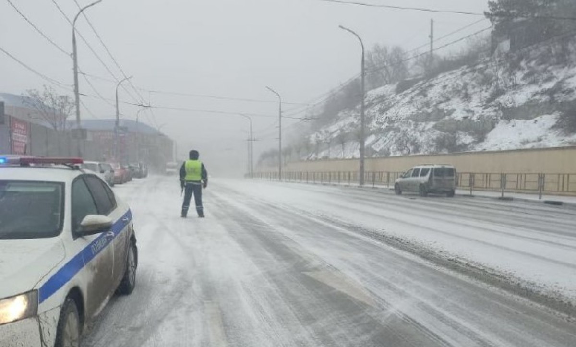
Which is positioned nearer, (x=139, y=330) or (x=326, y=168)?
(x=139, y=330)

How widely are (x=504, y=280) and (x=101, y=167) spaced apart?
24065 millimetres

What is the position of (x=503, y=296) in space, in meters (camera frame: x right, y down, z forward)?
(2.40, 1.36, 5.32)

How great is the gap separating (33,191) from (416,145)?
50.1m

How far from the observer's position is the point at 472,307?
4918 mm

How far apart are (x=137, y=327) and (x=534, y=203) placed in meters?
19.8

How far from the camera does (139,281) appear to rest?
5824mm

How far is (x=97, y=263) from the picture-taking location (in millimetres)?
3920

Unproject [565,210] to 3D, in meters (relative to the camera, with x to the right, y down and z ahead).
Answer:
(9.66, 1.30, 16.69)

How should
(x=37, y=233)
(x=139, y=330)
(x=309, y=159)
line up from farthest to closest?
1. (x=309, y=159)
2. (x=139, y=330)
3. (x=37, y=233)

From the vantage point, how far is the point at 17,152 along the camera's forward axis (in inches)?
1148

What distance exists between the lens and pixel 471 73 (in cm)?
6147

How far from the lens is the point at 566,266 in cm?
687

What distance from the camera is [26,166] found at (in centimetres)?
437

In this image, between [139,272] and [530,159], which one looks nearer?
[139,272]

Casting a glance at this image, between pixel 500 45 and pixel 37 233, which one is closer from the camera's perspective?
pixel 37 233

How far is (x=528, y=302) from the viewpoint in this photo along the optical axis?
201 inches

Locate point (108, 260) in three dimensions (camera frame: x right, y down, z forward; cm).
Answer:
(-161, 79, 432)

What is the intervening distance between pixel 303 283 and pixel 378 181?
35.3 meters

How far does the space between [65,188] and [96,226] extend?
1.71 ft

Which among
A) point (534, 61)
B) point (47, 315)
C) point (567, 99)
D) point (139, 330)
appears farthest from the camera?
point (534, 61)

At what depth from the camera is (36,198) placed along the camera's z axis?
12.7ft

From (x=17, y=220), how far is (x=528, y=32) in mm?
60315
